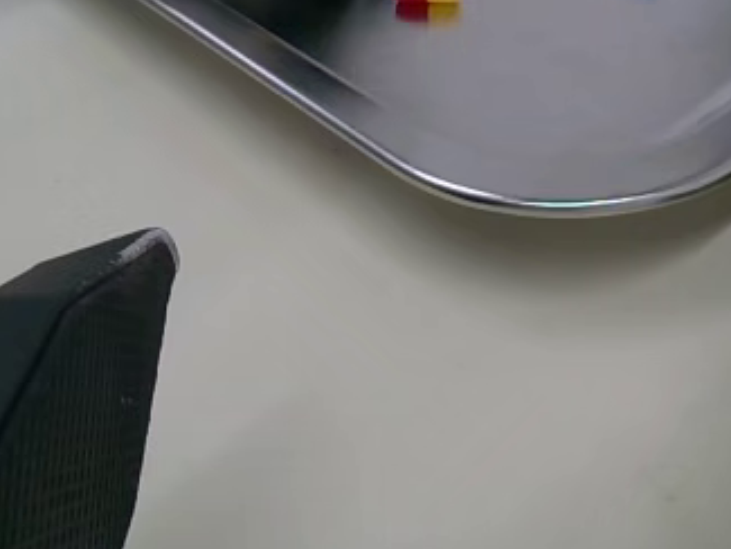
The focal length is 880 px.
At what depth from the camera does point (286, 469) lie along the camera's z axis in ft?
0.49

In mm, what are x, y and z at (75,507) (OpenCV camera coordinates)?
(-24, 19, 74)

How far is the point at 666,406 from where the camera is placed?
0.473ft

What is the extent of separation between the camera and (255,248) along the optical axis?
0.19 meters

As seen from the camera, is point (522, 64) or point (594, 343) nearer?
point (594, 343)

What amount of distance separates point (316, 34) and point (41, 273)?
0.17 metres

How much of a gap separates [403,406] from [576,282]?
0.134 ft

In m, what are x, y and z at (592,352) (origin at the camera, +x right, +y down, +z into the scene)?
(0.040, 0.014, 0.153)

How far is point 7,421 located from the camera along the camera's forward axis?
6.3 cm

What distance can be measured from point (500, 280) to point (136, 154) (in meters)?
0.10

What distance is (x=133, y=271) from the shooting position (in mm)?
90

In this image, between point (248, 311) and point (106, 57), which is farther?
point (106, 57)

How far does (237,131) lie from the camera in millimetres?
216

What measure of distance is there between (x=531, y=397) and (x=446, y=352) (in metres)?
0.02

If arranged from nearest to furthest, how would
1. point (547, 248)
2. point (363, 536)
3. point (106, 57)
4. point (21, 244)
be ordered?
point (363, 536), point (547, 248), point (21, 244), point (106, 57)

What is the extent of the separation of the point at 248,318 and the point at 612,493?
7.6cm

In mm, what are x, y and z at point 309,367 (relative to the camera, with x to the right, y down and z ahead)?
(-10, 17, 162)

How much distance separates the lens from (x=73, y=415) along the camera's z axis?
0.241ft

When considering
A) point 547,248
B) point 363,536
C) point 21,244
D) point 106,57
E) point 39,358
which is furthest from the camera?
point 106,57

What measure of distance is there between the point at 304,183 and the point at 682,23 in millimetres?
108

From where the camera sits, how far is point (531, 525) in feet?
0.44

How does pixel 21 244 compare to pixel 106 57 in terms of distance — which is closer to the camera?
pixel 21 244

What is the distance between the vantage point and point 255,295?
0.581ft
